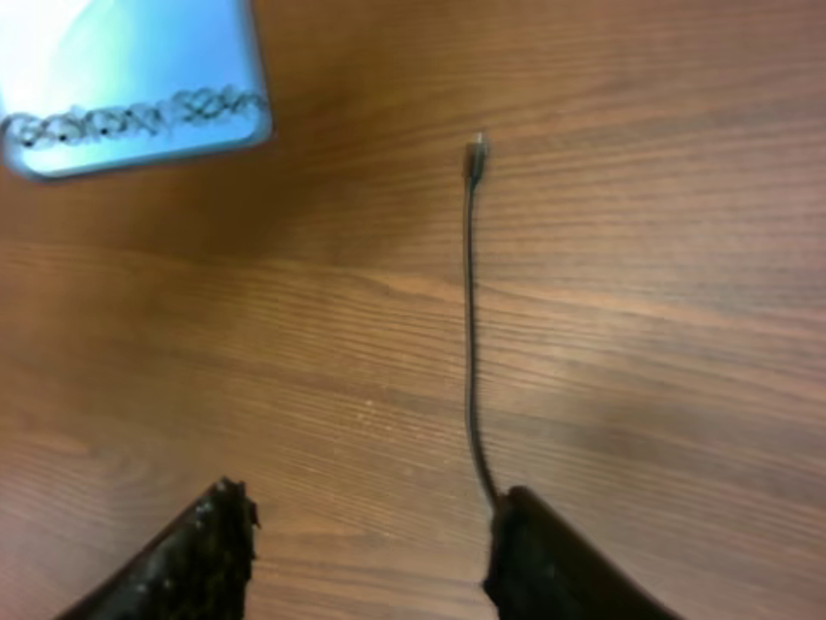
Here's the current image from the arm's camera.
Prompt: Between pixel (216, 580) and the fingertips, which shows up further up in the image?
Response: the fingertips

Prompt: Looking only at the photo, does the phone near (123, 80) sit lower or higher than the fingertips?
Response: higher

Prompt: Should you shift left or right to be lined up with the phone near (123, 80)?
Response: left

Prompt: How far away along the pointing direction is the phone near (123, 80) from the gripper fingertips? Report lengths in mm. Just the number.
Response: 93

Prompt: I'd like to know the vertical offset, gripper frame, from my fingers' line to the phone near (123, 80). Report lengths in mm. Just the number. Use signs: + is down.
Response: -65

